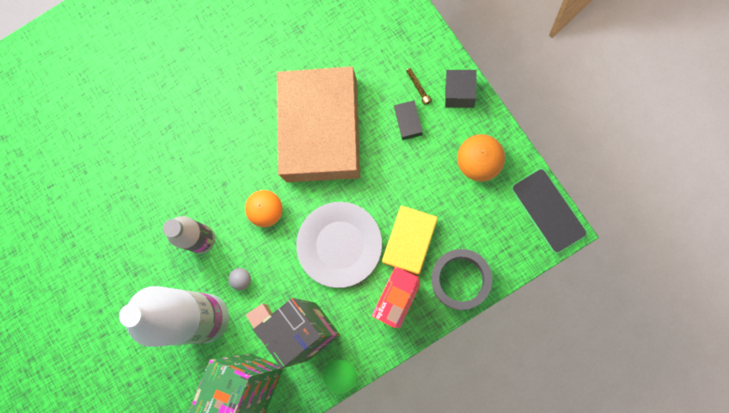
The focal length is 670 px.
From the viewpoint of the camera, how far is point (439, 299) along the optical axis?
114.3 cm

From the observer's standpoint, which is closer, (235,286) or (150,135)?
(235,286)

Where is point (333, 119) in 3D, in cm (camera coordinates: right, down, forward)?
(-5.6, -15.5, 118.4)

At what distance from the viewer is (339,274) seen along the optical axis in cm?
119.1

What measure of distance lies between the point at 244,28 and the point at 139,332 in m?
0.644

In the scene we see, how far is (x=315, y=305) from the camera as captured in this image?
1151 mm

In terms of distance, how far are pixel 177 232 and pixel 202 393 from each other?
273mm

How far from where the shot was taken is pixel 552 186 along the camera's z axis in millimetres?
1183

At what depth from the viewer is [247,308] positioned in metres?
1.206

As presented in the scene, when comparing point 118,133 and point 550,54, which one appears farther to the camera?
point 550,54

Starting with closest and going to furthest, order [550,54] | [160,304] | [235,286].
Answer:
[160,304]
[235,286]
[550,54]

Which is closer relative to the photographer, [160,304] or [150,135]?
[160,304]

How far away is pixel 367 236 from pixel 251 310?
0.817 feet

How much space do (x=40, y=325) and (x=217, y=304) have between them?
0.357 m

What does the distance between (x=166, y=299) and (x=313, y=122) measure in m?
0.409

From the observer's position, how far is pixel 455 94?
1.183 metres

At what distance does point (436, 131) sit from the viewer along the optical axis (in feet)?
4.036

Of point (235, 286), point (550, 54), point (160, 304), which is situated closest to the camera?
point (160, 304)

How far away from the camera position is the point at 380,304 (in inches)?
39.95

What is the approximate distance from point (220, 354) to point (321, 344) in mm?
226

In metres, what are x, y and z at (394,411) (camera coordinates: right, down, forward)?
(0.086, 0.592, 1.924)

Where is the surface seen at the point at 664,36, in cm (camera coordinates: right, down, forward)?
(92.0, -52.0, 204.0)

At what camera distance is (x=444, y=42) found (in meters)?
1.259
